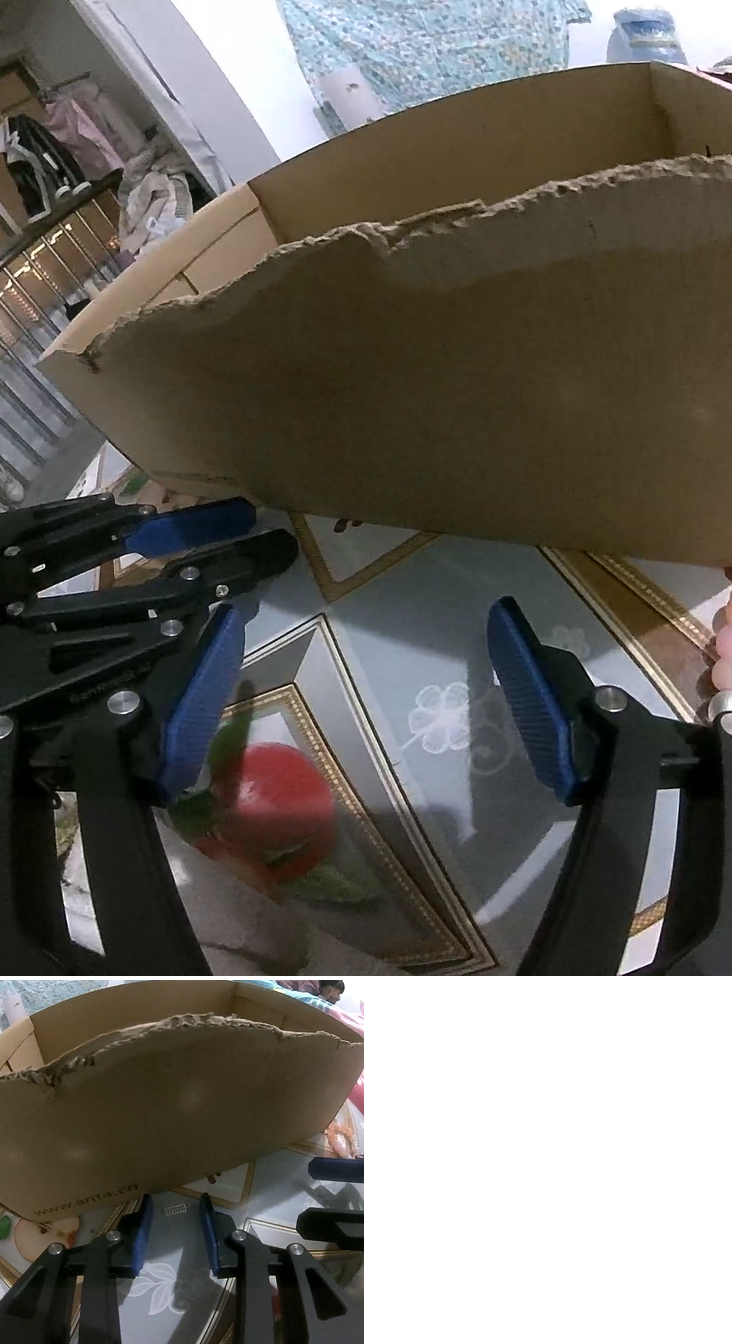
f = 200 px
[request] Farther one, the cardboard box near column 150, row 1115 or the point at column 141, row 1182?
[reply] The point at column 141, row 1182, it's more distant.
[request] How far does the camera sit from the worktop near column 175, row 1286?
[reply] The camera is 10.2 cm from the worktop near column 175, row 1286.
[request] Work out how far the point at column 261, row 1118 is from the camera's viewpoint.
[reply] Close to 10.2 cm.
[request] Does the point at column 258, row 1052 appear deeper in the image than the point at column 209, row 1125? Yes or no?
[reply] No
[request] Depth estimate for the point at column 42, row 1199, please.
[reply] It's roughly 9.1 cm from the lens.
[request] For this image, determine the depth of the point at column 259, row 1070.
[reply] Around 6.9 cm.
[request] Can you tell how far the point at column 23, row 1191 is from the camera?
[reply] Around 7.8 cm.
